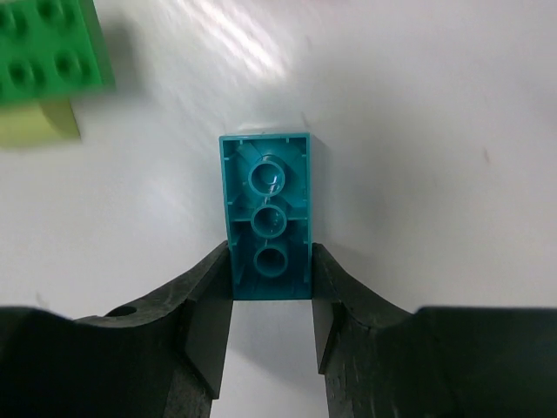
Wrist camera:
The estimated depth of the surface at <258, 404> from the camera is 7.4 inches.
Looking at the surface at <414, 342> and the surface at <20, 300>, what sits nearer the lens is the surface at <414, 342>.
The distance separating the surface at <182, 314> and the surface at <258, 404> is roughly 5.5 inches.
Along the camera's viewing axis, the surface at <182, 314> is 3.0 inches out.
